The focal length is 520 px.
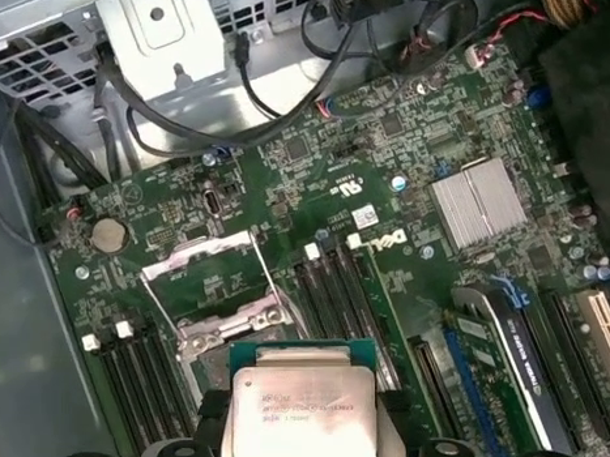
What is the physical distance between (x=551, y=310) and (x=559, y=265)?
0.03m

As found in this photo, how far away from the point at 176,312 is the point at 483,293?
17.0 cm

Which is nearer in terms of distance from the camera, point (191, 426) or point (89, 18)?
point (89, 18)

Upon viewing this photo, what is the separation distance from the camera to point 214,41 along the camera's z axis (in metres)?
0.23

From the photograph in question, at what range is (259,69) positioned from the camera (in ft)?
1.06

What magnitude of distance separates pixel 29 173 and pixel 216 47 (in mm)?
167

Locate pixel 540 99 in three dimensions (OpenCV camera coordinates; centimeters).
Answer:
(13.9, -7.6, 31.0)

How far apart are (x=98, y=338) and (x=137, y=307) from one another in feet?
0.09

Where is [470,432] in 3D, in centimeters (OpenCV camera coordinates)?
(9.5, 11.8, 30.7)

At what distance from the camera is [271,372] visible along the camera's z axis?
0.492ft

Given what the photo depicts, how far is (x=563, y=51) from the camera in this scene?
269 millimetres

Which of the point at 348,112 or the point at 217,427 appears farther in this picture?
the point at 348,112

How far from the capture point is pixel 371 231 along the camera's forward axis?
1.018 ft

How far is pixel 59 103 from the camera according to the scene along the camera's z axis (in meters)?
0.32

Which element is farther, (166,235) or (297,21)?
(297,21)

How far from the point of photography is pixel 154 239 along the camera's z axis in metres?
0.30

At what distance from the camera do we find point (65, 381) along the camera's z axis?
0.903 ft
